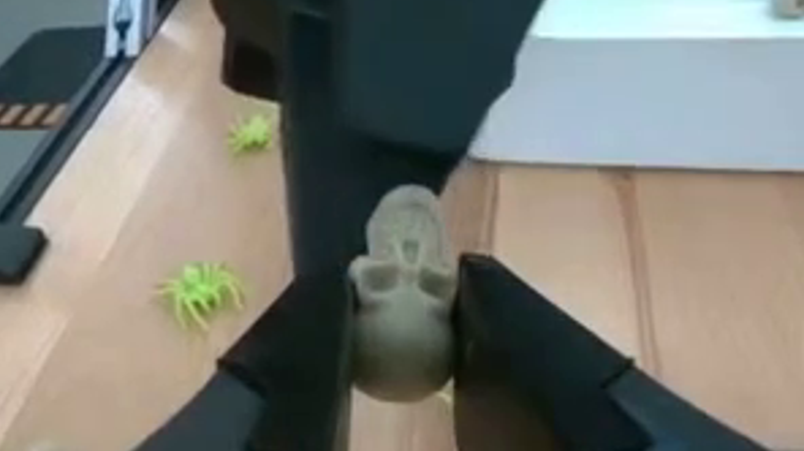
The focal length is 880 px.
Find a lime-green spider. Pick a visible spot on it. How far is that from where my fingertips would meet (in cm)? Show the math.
Where the fingertips would meet: pixel (385, 292), depth ≈ 10.9 cm
Lime-green spider: pixel (205, 289), depth ≈ 29.9 cm
Ahead = object depth - fingertip depth = 29.9 - 10.9 = 19.0 cm
Right of the fingertips ≈ -4.3 cm
Down from the fingertips ≈ 3.1 cm
Distance = sqrt(ahead^2 + right^2 + down^2) = sqrt(19.0^2 + (-4.3)^2 + 3.1^2) = 19.7 cm
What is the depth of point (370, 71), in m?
0.094
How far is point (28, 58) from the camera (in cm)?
239.4
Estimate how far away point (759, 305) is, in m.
0.257
